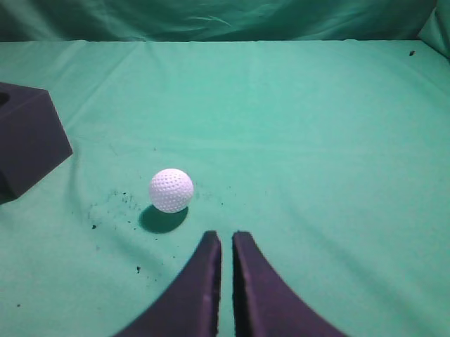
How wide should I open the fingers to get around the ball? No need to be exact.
38 millimetres.

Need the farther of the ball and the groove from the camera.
The groove.

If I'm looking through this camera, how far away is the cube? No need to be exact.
339 millimetres.

